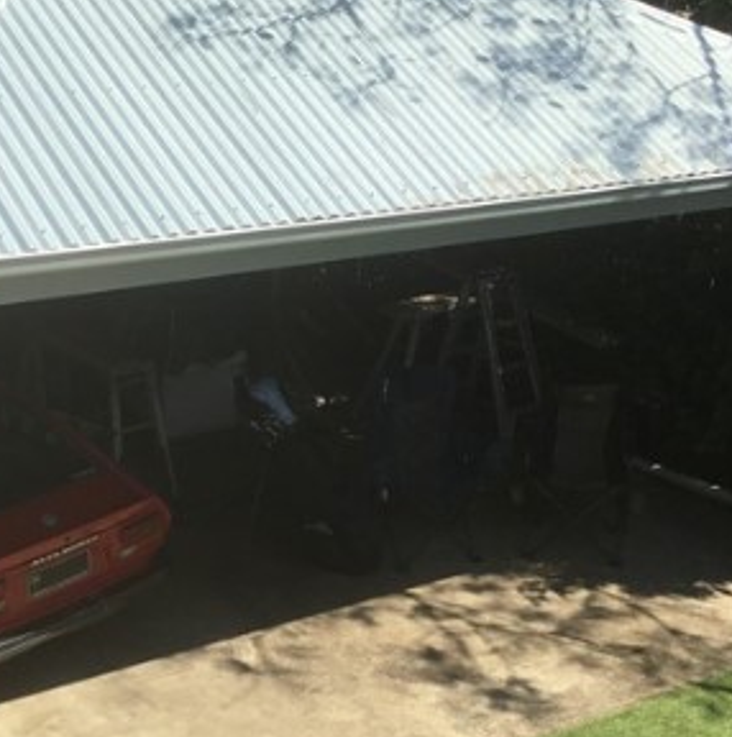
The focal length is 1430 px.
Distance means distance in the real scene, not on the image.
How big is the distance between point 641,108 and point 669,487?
4036 mm

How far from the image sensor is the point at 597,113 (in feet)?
25.3

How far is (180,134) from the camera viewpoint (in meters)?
6.29

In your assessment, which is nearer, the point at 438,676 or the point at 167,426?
the point at 438,676

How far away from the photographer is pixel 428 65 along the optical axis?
764 centimetres

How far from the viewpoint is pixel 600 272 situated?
11893mm

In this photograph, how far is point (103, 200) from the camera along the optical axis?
569 centimetres

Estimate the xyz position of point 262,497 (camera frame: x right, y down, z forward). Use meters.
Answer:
(-0.70, 0.88, 9.68)

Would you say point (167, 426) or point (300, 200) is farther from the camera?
point (167, 426)

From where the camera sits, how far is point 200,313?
40.6ft

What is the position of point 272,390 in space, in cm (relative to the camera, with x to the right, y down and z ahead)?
(-71, 17, 1087)

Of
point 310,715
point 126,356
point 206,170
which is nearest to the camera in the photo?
point 206,170

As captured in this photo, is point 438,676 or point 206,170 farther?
point 438,676

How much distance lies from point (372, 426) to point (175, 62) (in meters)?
3.33

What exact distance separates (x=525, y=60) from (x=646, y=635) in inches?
136

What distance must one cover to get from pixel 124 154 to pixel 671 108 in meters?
3.39

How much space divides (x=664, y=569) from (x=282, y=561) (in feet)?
8.25

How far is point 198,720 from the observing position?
741 centimetres

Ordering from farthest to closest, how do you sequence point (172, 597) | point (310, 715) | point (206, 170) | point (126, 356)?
point (126, 356) > point (172, 597) > point (310, 715) > point (206, 170)

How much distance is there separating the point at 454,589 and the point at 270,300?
4.53 meters

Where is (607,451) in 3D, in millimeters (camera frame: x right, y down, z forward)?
(1635, 569, 9957)

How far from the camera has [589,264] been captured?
12.0 metres

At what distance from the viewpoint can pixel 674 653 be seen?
27.8 feet
